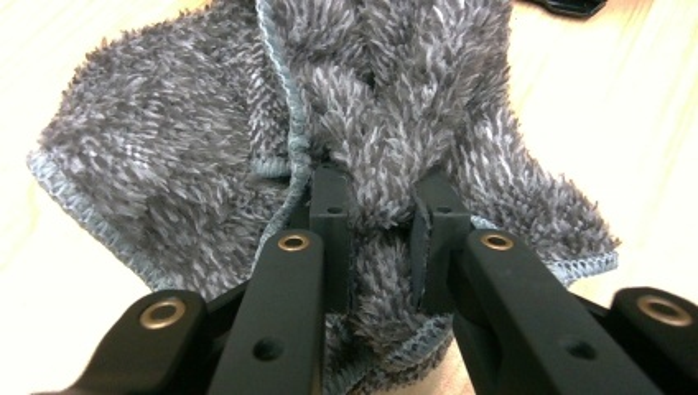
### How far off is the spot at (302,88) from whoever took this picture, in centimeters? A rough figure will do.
9 centimeters

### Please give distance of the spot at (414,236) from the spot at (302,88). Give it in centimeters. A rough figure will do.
5 centimeters

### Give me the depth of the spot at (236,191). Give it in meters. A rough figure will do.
0.09 meters

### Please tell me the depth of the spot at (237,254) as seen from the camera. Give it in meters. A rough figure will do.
0.09 meters

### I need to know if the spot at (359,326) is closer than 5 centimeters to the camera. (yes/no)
no

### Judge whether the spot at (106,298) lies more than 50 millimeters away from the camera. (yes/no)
yes

